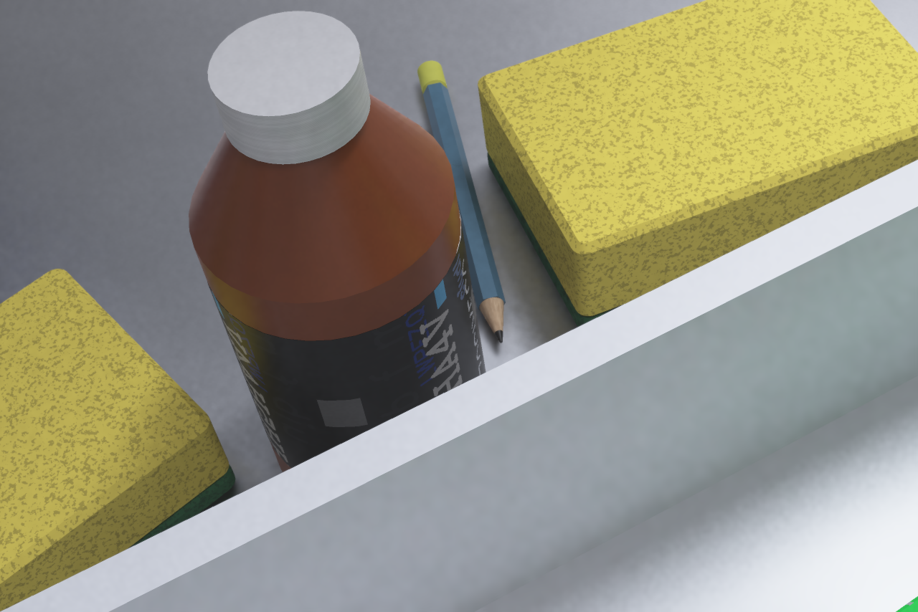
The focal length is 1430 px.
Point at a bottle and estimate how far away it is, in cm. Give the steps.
Position in the image: (329, 239)
Edges: (203, 271), (452, 174)
Size in pixels = √((452 − 203)² + (271 − 174)²) = 267 px
True size ≈ 5.6 cm
Distance = focal length × true size / size in pixels = 1430 × 5.6 / 267 = 30.0 cm
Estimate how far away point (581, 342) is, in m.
0.294
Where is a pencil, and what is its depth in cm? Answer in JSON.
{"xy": [466, 197], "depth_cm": 41.5}
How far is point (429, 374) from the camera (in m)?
0.322
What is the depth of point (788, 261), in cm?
30.1
